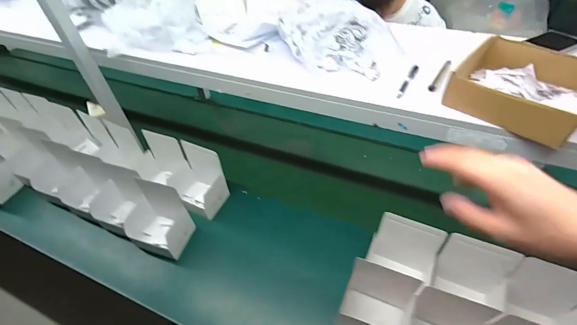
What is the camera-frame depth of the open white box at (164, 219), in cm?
88.7
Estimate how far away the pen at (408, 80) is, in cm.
65.6
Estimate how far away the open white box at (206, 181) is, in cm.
95.3
